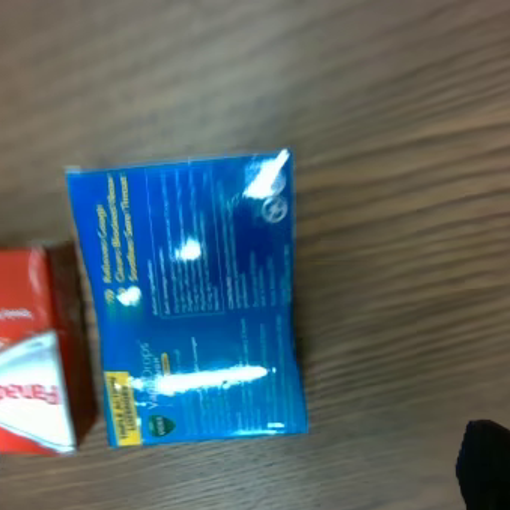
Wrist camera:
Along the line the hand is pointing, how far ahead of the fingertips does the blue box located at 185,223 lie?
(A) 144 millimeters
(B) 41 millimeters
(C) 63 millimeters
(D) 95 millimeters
D
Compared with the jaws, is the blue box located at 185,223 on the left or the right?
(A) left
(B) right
A
